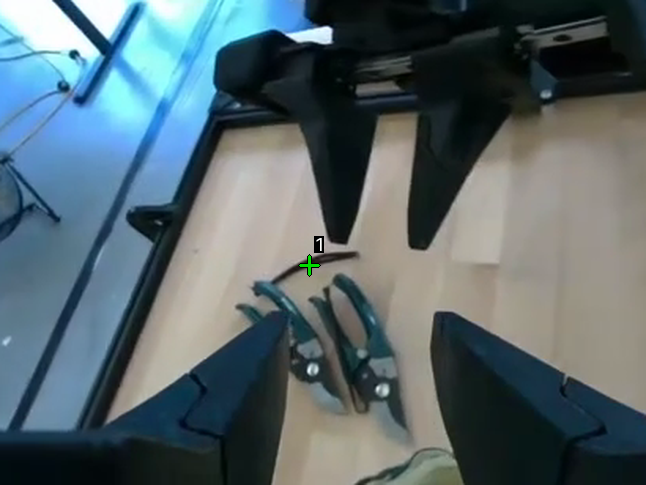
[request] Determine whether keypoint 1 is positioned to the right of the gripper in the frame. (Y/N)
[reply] N
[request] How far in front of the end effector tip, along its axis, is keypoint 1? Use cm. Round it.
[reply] Around 40 cm to go.
